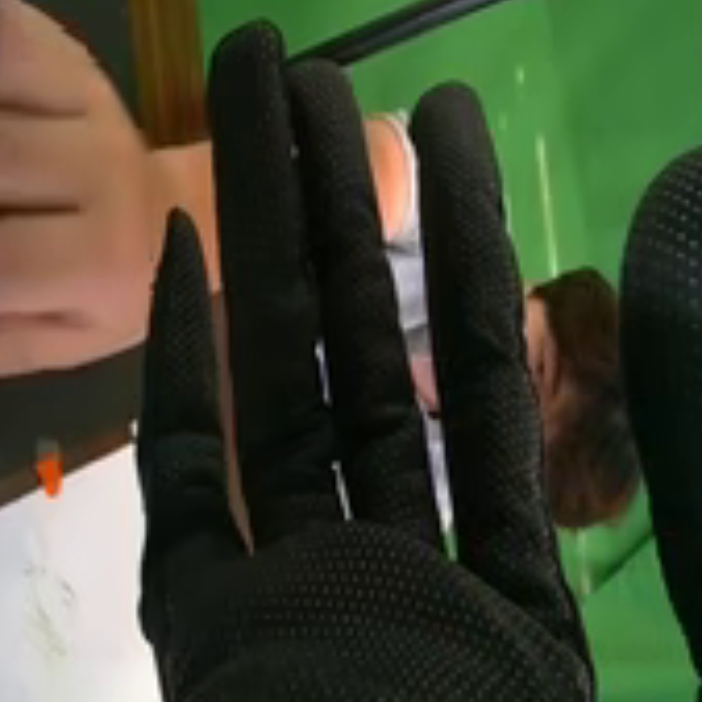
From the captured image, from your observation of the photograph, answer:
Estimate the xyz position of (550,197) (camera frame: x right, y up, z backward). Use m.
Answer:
(0.551, 0.239, -1.278)

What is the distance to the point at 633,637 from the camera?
1219 millimetres

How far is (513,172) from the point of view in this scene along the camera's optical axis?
1297 millimetres

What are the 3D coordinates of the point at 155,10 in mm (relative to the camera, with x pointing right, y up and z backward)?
(-167, 165, -398)

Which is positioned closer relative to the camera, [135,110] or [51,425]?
[51,425]

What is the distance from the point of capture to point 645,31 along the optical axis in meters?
1.240

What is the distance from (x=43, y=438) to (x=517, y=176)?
1258 mm

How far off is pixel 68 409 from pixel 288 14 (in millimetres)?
1316

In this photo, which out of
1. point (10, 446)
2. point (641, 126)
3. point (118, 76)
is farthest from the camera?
point (641, 126)

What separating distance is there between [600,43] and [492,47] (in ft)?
0.947

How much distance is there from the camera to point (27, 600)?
0.738 ft

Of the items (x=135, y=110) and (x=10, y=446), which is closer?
(x=10, y=446)

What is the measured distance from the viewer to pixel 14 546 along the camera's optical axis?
222mm

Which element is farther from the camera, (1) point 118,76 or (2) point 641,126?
(2) point 641,126

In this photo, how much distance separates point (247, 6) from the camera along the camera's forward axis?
146.9 cm

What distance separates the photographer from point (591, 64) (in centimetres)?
126.2

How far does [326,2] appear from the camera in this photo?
4.595ft

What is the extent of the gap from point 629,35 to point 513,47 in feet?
1.006

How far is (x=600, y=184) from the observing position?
125.6cm

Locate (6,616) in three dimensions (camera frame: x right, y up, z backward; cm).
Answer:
(-15.5, -6.7, -21.3)

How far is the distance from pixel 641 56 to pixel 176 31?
128.4 centimetres

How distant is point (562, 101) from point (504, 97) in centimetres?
15.6

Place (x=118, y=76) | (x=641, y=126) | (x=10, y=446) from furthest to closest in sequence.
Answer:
(x=641, y=126), (x=118, y=76), (x=10, y=446)
